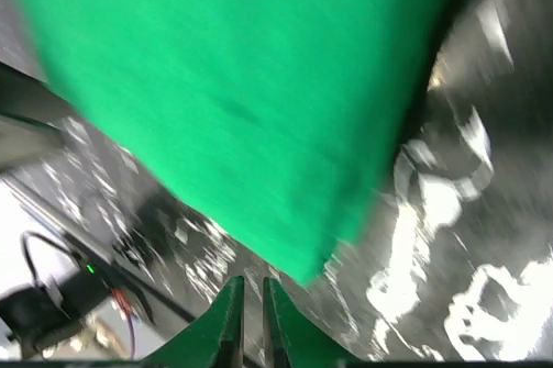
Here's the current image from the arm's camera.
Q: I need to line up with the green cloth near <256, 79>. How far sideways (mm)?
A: Right: 2 mm
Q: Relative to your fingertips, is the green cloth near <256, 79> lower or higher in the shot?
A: Higher
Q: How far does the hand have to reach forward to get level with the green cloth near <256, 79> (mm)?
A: 47 mm
